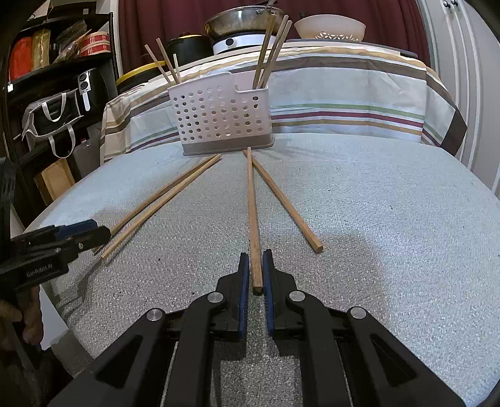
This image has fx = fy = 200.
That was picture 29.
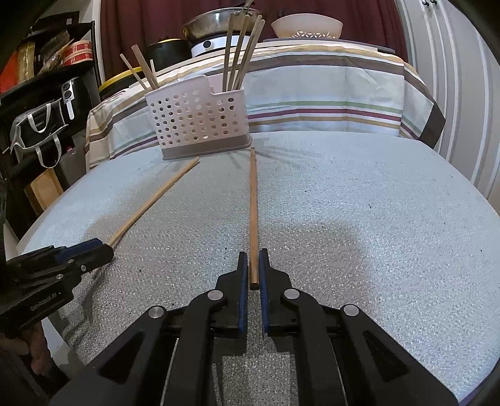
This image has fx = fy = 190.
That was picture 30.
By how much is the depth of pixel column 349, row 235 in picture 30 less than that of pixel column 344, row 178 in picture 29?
75 mm
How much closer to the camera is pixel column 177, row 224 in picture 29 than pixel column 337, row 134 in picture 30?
155 mm
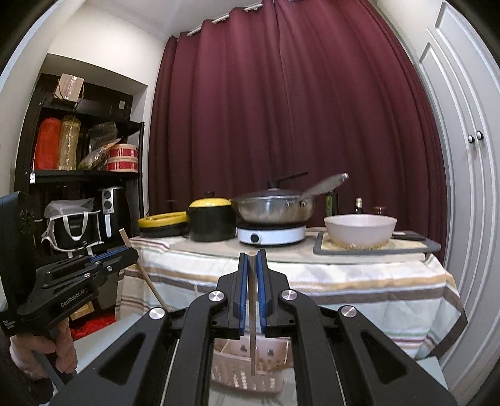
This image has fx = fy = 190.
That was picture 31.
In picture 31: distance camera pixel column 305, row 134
approx. 887 mm
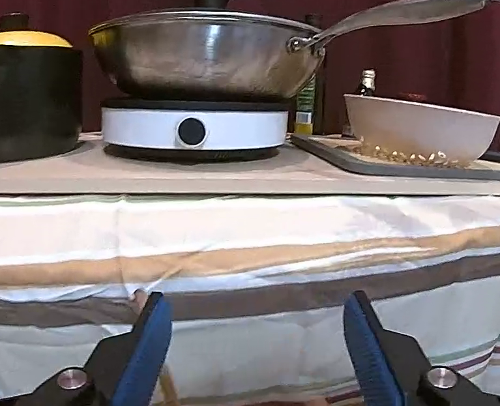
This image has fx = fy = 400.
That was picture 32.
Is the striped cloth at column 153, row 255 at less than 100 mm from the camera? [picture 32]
nope
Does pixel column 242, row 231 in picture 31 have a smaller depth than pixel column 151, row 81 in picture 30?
nope
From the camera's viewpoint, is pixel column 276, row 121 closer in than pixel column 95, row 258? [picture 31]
nope
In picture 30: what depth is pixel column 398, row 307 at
approx. 80 mm
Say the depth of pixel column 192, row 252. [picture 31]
approx. 653 mm
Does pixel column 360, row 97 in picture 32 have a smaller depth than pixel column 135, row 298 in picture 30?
nope
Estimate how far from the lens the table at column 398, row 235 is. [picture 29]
approx. 124 mm
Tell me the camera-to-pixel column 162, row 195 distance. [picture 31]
approx. 1198 mm
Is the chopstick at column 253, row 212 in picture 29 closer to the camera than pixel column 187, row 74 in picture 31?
yep
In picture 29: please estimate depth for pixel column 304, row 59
approx. 374 mm
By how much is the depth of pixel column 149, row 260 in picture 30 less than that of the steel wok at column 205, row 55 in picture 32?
255 mm
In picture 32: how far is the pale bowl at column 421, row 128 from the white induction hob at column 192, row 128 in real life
approx. 266 mm
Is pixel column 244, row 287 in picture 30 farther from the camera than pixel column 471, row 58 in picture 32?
nope
